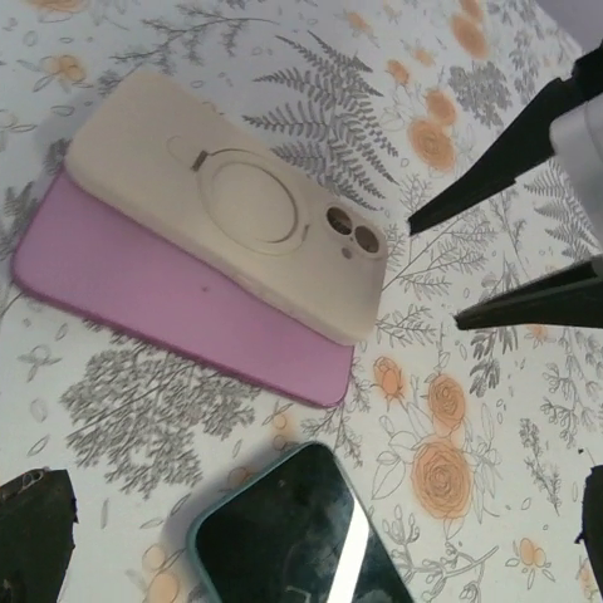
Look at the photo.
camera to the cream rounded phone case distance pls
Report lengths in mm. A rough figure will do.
227 millimetres from the camera.
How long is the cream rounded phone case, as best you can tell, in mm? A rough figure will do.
Looks like 149 millimetres.
